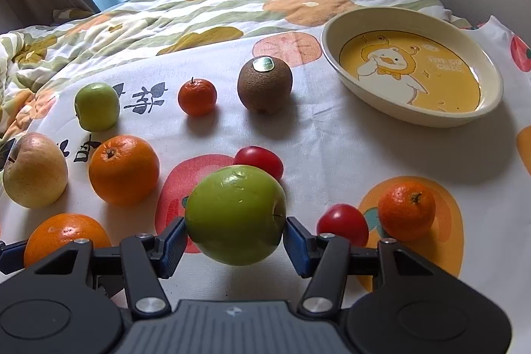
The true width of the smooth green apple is 4.6cm.
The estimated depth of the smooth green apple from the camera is 11.8cm.
